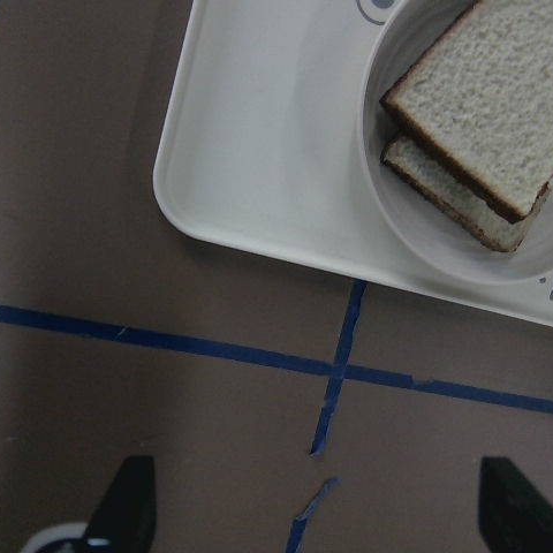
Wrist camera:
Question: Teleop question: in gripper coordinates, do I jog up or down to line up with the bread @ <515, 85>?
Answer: Up

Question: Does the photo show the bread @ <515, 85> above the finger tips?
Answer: Yes

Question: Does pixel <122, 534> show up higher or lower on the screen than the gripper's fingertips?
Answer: Lower

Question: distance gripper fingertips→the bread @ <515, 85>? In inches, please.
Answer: Approx. 9.9 in

